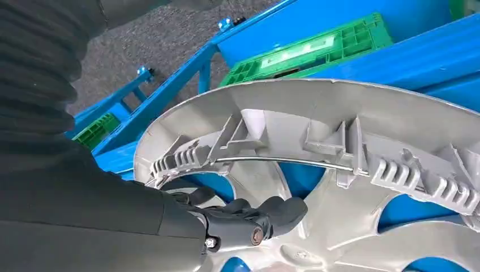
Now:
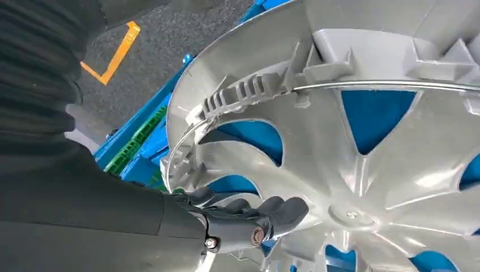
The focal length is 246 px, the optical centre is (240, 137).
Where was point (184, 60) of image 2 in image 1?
[139, 71]
